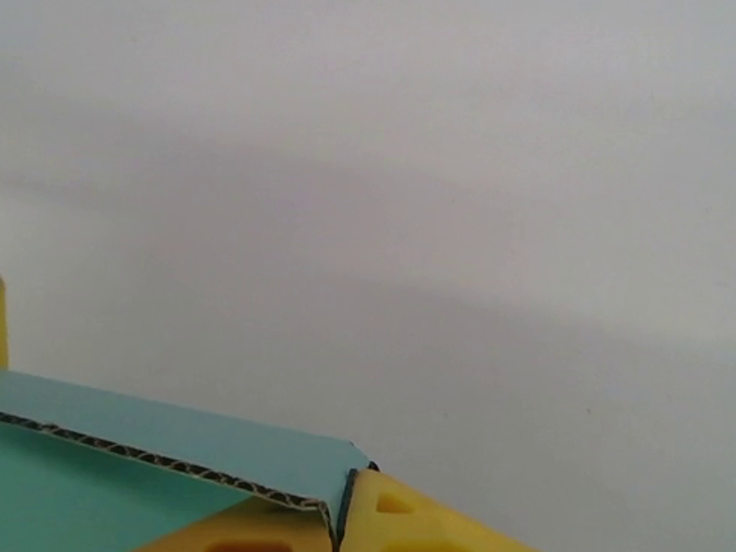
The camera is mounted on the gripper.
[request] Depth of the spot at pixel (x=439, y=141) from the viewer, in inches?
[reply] 11.2 inches from the camera.
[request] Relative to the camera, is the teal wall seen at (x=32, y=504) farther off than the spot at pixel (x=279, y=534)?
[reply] yep
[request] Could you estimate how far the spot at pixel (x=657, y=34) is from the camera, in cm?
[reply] Close to 30.6 centimeters.
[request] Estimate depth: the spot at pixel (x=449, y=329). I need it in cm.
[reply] The spot at pixel (x=449, y=329) sits about 23.1 centimeters away.
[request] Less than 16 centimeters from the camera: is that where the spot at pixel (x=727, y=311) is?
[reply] nope
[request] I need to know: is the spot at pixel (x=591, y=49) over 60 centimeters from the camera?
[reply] nope
